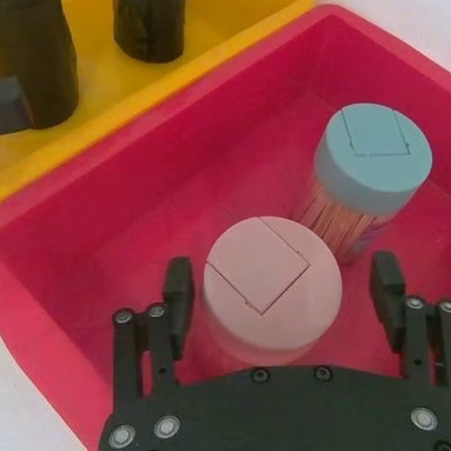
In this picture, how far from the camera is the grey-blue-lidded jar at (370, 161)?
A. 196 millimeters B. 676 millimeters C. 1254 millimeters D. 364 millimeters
A
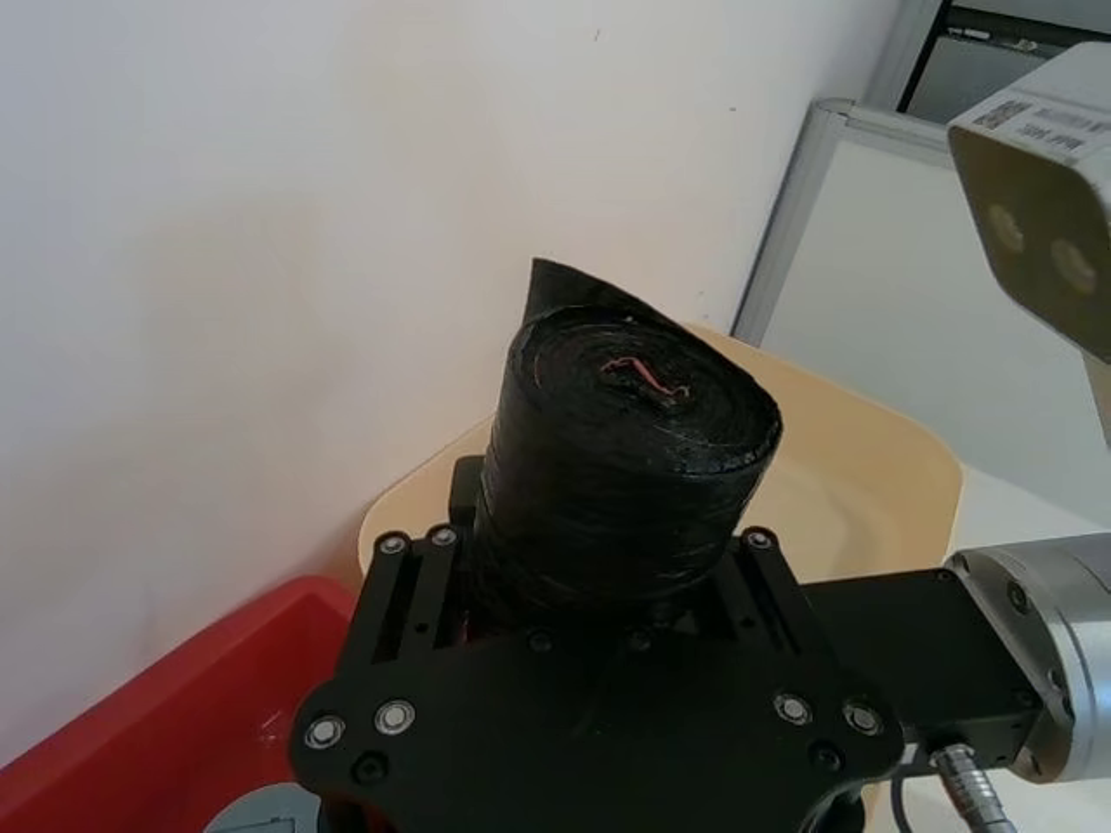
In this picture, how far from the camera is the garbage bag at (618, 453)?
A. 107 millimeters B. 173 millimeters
A
